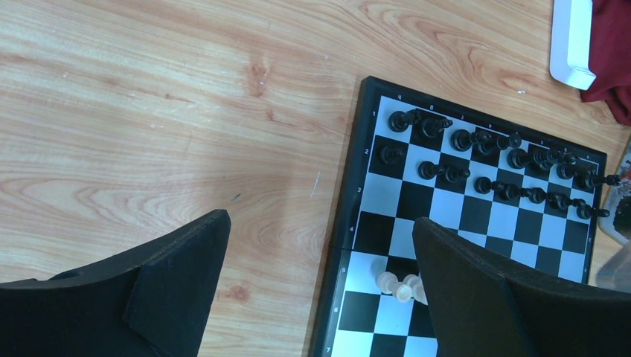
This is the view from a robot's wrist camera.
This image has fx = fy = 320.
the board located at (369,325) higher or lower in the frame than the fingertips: lower
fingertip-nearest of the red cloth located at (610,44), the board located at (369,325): the board
